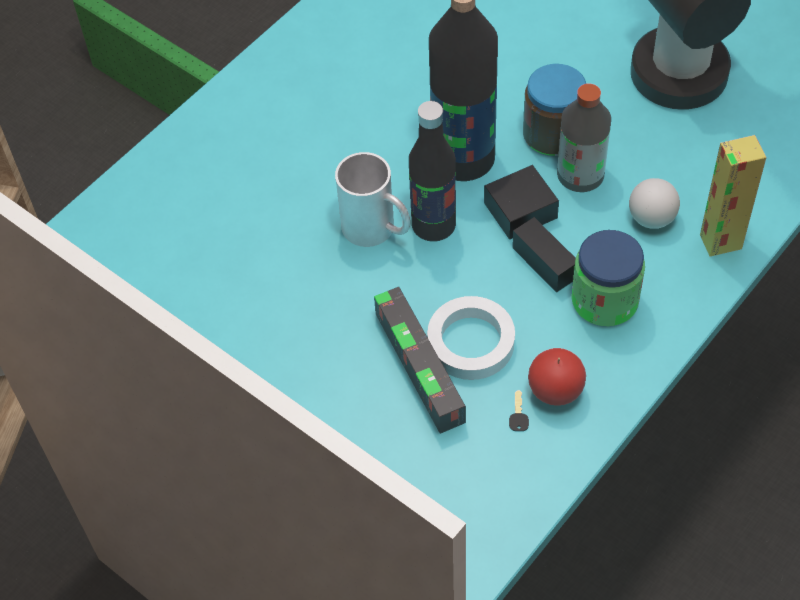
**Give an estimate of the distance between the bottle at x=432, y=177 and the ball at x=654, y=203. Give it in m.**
About 0.30m.

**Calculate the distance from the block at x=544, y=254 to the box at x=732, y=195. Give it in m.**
About 0.25m.

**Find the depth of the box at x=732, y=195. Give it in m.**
About 1.83m.

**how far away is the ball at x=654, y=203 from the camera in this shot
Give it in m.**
About 1.92m.

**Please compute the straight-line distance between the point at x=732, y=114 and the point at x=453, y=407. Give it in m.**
About 0.63m.

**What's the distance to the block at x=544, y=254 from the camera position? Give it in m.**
About 1.90m.

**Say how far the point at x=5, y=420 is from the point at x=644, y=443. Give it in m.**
About 1.22m.

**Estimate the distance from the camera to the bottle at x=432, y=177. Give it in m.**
About 1.86m.

